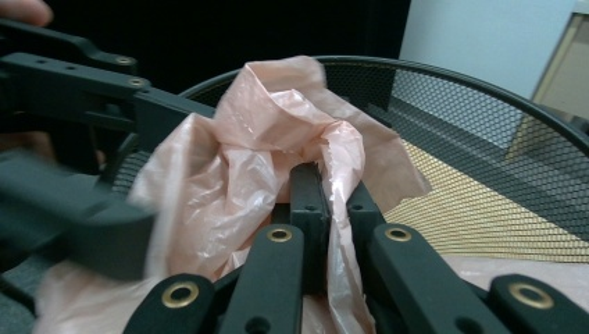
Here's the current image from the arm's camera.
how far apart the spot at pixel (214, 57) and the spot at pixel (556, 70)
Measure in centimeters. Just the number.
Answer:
143.1
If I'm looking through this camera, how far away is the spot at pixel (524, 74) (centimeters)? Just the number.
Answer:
129.6
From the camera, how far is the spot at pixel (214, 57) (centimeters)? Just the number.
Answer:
134.1
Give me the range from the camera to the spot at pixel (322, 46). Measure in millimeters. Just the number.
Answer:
1603
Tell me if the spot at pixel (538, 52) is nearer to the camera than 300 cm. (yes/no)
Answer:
Yes
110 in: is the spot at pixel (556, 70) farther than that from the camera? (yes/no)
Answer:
No
